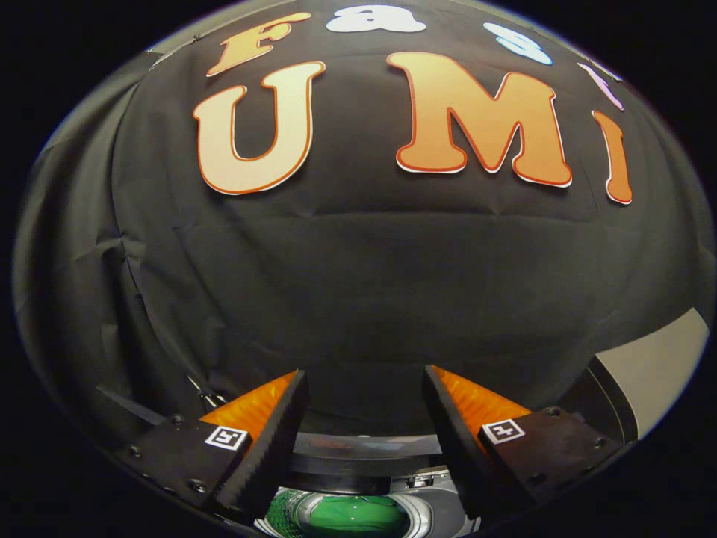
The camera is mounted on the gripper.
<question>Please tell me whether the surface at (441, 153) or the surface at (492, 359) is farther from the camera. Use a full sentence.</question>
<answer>When the surface at (441, 153) and the surface at (492, 359) are compared by camera distance, the farther is the surface at (492, 359).</answer>
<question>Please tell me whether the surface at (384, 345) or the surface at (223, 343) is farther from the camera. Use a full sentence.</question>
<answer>When the surface at (384, 345) and the surface at (223, 343) are compared by camera distance, the farther is the surface at (223, 343).</answer>
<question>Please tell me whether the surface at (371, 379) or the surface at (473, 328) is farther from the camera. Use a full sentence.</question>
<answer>When the surface at (371, 379) and the surface at (473, 328) are compared by camera distance, the farther is the surface at (371, 379).</answer>
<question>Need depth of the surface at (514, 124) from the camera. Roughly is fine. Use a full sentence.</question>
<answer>Judging by eye, the surface at (514, 124) is 30 cm from the camera.</answer>
